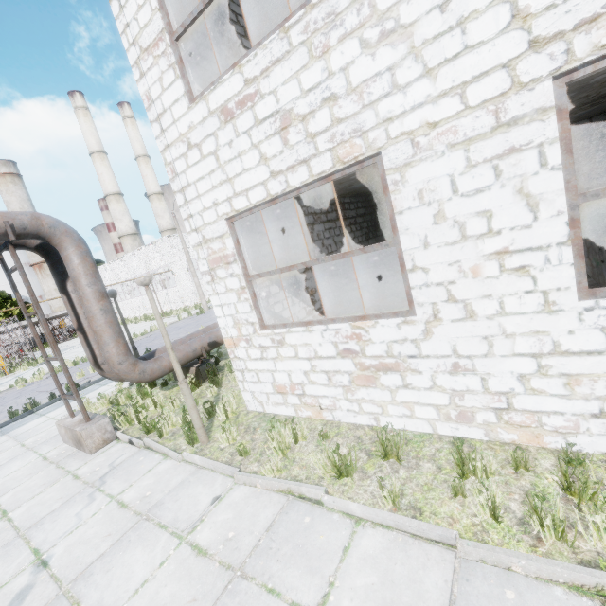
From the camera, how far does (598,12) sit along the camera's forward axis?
246 centimetres

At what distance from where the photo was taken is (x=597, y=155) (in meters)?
9.09

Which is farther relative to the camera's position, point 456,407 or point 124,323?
point 124,323

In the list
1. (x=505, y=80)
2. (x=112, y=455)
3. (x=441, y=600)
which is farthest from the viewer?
(x=112, y=455)

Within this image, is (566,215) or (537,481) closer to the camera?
(566,215)

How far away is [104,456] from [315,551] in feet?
17.8

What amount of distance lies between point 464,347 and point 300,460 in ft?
9.47

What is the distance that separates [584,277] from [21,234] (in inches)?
365

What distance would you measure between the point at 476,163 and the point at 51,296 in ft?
324

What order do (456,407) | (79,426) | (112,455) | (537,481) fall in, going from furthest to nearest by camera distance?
(79,426), (112,455), (456,407), (537,481)

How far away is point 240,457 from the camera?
5098 mm

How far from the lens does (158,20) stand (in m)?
4.82

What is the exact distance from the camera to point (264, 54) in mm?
4059

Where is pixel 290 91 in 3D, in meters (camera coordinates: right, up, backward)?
(-0.17, 2.81, -4.02)

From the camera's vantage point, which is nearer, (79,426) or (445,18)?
(445,18)

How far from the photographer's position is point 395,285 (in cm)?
1212

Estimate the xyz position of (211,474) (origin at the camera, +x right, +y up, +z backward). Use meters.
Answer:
(-1.46, -2.75, -4.84)

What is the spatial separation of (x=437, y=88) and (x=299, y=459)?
5.09 m

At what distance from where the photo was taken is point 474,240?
3398 millimetres

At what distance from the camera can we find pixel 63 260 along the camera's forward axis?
22.7ft

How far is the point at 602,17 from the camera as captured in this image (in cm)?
246

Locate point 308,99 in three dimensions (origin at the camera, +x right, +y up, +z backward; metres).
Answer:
(0.07, 2.63, -3.93)

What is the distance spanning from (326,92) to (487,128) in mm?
1933
